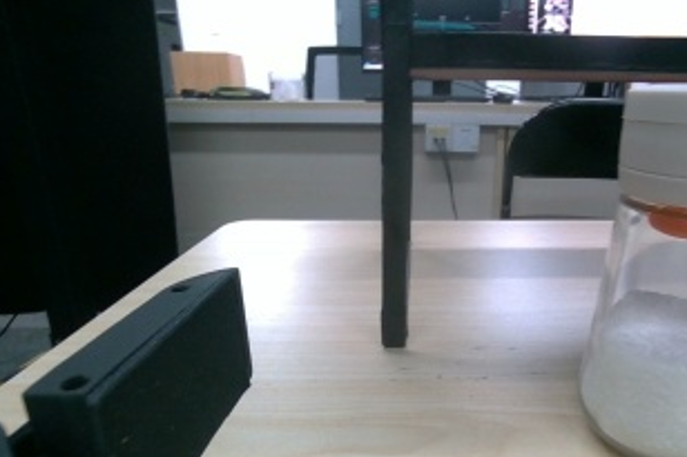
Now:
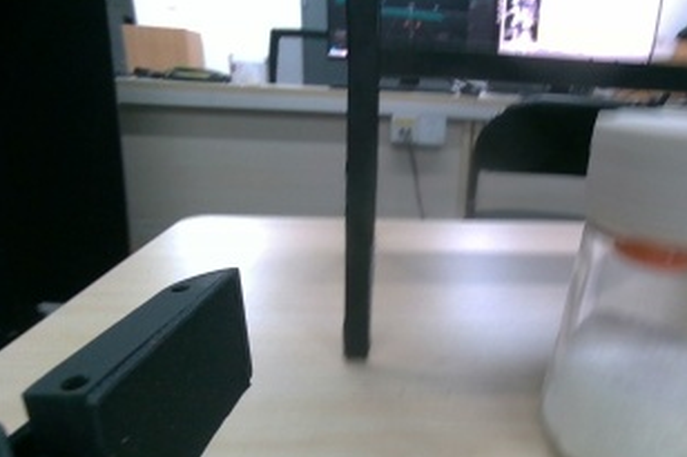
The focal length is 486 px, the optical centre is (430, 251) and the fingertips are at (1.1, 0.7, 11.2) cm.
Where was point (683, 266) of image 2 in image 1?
out of view
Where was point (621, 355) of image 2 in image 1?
[660, 328]
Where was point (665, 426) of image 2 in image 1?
out of view
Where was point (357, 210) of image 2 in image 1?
[393, 206]
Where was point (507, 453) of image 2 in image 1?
[546, 433]
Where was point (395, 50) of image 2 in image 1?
[428, 35]
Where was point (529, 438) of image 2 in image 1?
[569, 418]
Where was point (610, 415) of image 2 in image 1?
[646, 389]
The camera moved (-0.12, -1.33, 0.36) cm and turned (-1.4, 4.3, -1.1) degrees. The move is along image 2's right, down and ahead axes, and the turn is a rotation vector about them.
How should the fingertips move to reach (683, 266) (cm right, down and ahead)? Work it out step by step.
Match in image 1: out of view, so can't triangulate
Depth ~ 17.0 cm
Right of the camera = (x - centre x) * depth / focal length = (683 - 430) * 17.0 / 486 = 8.8 cm
Down from the camera = (y - centre y) * depth / focal length = (266 - 251) * 17.0 / 486 = 0.5 cm
From the fingertips = (right, down, depth) - fingertips = (8.8, 0.5, 17.0) - (1.1, 0.7, 11.2) = (7.7, -0.2, 5.8) cm
Between the fingers? no
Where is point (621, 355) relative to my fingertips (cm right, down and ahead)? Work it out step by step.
Match in image 1: (660, 328)
Lens distortion: small
With the camera's turn undone = (660, 328) rotated by (1.4, -4.3, 1.1) degrees = (615, 318)
Shift in y = 318 - 355 = -37 px
Pixels from centre = 318 - 251 = 67 px
Depth = (focal length * move down - pixels from centre * move ahead) / shift = (486 * (-1.33) - 67 * 0.36) / (-37) = (-646.38 - 24.12) / (-37) = -670.5 / (-37) = 18.1 cm
Right of the camera = (x - centre x) * depth / focal length = (621 - 430) * 18.1 / 486 = 7.1 cm
Down from the camera = (y - centre y) * depth / focal length = (355 - 251) * 18.1 / 486 = 3.9 cm
From the fingertips = (right, down, depth) - fingertips = (7.1, 3.9, 18.1) - (1.1, 0.7, 11.2) = (6.0, 3.2, 6.9) cm
Between the fingers? no
